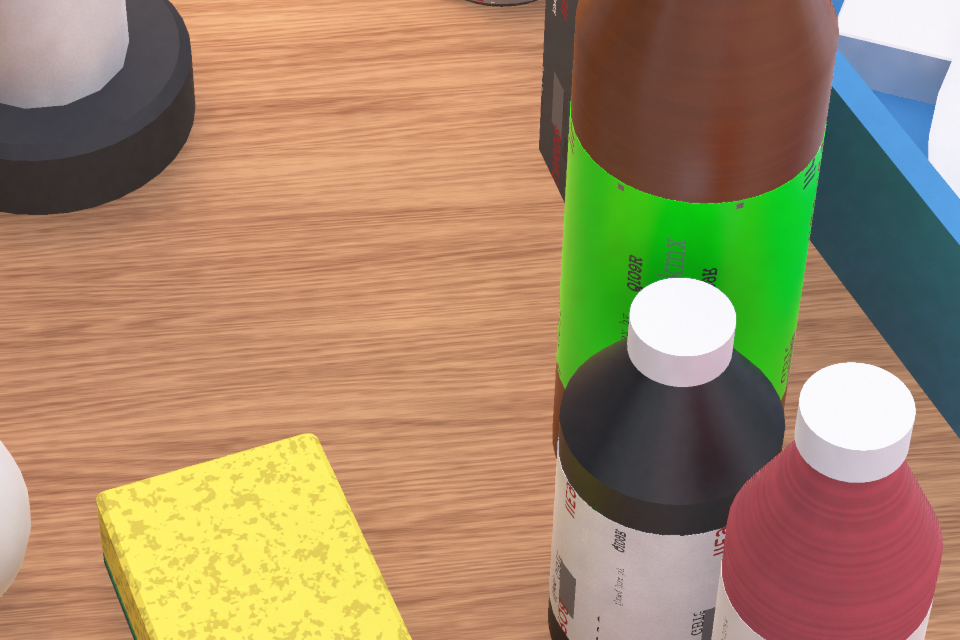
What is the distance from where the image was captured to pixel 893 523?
75.8 cm

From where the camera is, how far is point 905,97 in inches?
42.41

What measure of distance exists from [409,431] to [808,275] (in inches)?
6.24

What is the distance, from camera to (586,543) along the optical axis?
33.52 inches

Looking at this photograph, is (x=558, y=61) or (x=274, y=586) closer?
(x=274, y=586)

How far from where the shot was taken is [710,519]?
829 mm

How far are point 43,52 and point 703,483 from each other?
1.031 feet

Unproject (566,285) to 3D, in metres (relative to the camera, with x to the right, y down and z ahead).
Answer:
(0.027, -0.011, 0.898)

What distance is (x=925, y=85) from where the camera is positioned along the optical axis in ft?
3.510

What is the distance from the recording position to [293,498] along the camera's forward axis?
904mm

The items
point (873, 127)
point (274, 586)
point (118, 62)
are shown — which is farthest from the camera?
point (118, 62)

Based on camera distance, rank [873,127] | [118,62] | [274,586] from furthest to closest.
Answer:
1. [118,62]
2. [873,127]
3. [274,586]

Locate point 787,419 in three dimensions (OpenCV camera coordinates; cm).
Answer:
(10.4, 3.4, 97.4)

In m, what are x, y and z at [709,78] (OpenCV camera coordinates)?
(0.064, -0.067, 0.801)

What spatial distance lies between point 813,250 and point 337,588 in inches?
9.63

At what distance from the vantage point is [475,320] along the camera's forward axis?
100.2 centimetres

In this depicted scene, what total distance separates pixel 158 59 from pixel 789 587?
37.6 centimetres

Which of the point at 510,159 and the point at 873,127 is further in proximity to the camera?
the point at 510,159

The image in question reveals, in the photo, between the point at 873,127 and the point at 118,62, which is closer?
the point at 873,127

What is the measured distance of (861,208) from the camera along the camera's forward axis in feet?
3.231

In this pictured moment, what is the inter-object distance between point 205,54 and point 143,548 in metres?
0.266

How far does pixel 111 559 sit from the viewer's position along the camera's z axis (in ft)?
2.973

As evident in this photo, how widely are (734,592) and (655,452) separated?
54mm
